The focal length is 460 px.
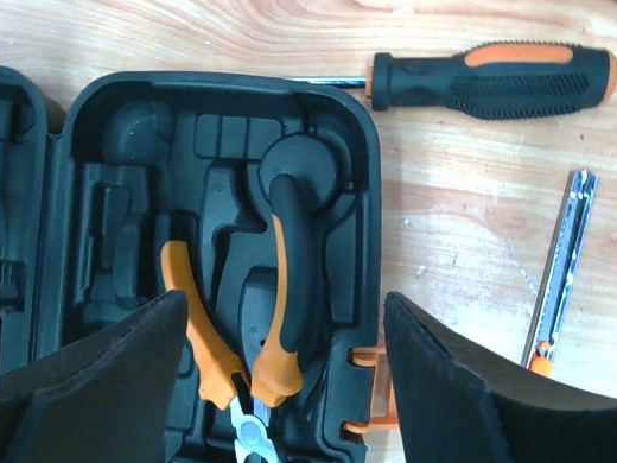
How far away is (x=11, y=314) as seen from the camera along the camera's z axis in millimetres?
221

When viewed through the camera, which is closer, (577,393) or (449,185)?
(577,393)

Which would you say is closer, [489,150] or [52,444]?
[52,444]

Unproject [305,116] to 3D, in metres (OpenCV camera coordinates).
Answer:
(-0.001, -0.051, 0.208)

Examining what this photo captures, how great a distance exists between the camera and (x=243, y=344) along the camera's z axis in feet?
0.675

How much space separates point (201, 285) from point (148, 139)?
78 millimetres

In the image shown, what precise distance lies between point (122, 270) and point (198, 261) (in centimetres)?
3.4

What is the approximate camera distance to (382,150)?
219mm

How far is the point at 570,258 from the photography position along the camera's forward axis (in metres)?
0.203

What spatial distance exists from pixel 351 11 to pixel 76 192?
154mm

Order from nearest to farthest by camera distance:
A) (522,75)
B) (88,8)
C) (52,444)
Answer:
(52,444)
(522,75)
(88,8)

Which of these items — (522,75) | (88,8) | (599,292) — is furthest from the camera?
(88,8)

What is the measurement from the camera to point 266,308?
20.4 cm

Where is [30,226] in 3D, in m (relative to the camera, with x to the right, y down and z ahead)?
(-0.130, -0.002, 0.212)

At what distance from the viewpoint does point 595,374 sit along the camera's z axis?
0.665ft

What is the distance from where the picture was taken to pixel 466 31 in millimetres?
214

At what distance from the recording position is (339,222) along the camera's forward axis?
0.653ft

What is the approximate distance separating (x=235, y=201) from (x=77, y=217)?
0.074 meters

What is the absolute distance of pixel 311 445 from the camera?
0.671ft

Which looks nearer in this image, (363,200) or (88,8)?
(363,200)

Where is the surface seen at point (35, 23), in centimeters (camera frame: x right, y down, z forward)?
(-14.8, -11.2, 24.8)

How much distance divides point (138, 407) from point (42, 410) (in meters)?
0.042

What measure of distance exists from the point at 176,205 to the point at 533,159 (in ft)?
0.550
